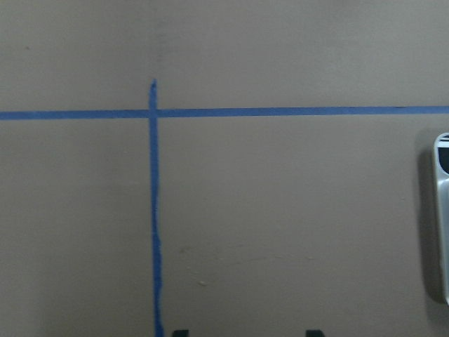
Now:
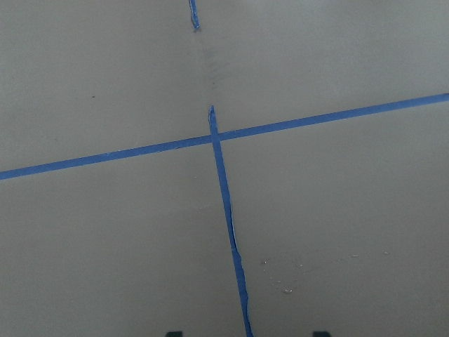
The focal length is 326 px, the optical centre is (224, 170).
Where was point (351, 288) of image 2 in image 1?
[268, 287]
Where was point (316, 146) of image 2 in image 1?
[256, 138]
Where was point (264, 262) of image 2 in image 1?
[183, 251]
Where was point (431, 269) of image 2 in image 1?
[351, 278]
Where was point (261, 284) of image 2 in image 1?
[177, 273]
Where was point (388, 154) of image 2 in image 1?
[328, 157]
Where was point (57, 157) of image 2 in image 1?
out of view
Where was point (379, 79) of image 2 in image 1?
[331, 80]
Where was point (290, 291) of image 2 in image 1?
[205, 283]
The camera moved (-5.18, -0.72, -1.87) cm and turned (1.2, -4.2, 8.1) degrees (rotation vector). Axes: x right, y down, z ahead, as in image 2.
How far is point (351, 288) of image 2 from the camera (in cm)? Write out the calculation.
Same point in image 1: (268, 287)
Lens distortion: small
With the camera's turn undone = (268, 287) rotated by (-1.2, 4.2, -8.1) degrees = (310, 287)
Shift in x = 310 - 351 = -41 px
Pixels from centre = 310 - 224 = 86 px
Depth = (focal length × move right - pixels from centre × move ahead) / shift = (326 × (-5.18) - 86 × (-1.87)) / (-41) = (-1688.68 - (-160.82)) / (-41) = -1527.86 / (-41) = 37.3 cm
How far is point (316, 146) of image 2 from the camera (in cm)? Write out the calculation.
Same point in image 1: (256, 138)
Lens distortion: small
With the camera's turn undone = (256, 138) rotated by (-1.2, 4.2, -8.1) degrees = (276, 139)
Shift in x = 276 - 316 = -40 px
Pixels from centre = 276 - 224 = 52 px
Depth = (focal length × move right - pixels from centre × move ahead) / shift = (326 × (-5.18) - 52 × (-1.87)) / (-40) = (-1688.68 - (-97.24)) / (-40) = -1591.44 / (-40) = 39.8 cm
